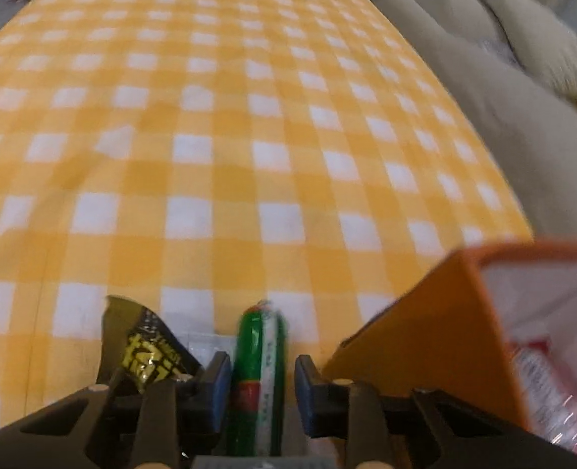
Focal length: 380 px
Operator: Estimate how far from the lens the spot at column 86, row 437 is. Answer in millimetres.
Robot: 57 mm
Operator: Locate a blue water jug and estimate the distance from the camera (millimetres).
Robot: not found
Operator: What is the distance between the camera and the green tube-shaped snack pack in millimetres?
Robot: 127 mm
Operator: Need to know how much deeper the spot at column 421, row 96 is than the open orange box at column 448, row 318. Answer in millimetres.
Robot: 303 mm
